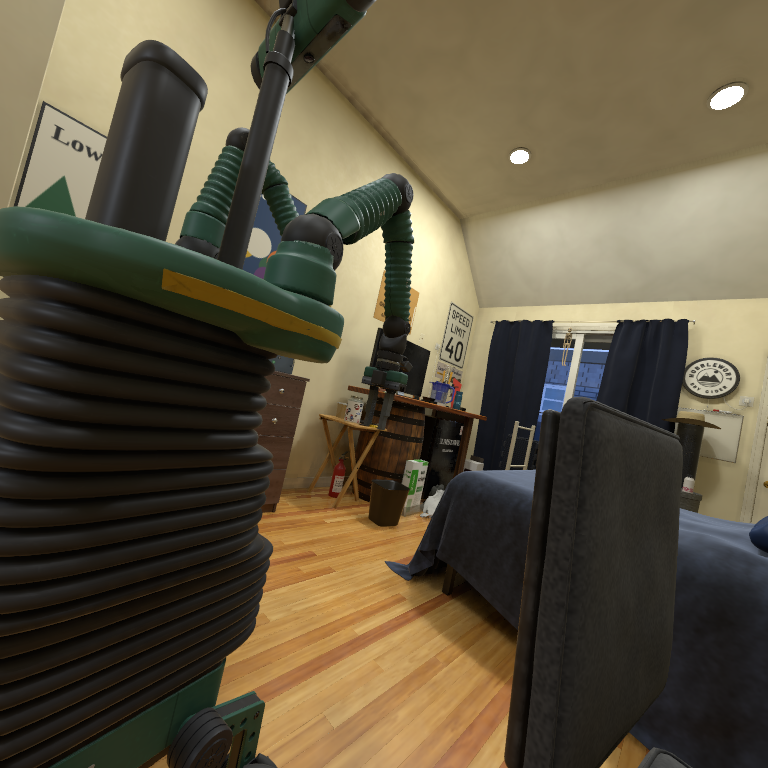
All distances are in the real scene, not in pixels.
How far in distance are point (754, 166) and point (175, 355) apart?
3.98 metres

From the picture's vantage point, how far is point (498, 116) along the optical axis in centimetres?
263.4

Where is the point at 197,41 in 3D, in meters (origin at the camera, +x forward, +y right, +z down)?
(2.001, -1.121, -2.058)

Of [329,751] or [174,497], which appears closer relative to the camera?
[174,497]

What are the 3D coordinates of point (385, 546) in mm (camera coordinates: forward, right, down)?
(2145, 10, 1047)

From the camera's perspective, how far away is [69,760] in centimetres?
47.7

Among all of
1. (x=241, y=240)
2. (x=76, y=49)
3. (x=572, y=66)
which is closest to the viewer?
(x=241, y=240)

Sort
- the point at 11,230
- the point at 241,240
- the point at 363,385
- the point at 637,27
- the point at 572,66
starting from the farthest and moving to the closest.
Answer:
the point at 363,385 → the point at 572,66 → the point at 637,27 → the point at 241,240 → the point at 11,230

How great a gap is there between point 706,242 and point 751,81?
1188mm

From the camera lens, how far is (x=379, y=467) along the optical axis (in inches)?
115.02

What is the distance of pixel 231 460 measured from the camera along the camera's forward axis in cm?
58.0

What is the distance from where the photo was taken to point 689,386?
3060 millimetres

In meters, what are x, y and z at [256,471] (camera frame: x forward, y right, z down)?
(0.643, -0.246, 0.169)

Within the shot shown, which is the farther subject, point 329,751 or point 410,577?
point 410,577

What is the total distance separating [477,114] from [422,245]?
4.091 feet

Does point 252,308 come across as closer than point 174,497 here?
Yes

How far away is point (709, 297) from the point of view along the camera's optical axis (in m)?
3.10

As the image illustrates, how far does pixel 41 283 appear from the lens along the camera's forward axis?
1.265 ft

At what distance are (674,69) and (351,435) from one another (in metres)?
3.18

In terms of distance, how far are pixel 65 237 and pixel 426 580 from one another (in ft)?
6.60

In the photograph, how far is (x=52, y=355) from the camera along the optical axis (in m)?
0.39

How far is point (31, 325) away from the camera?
0.40 m

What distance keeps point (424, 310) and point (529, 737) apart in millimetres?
3742
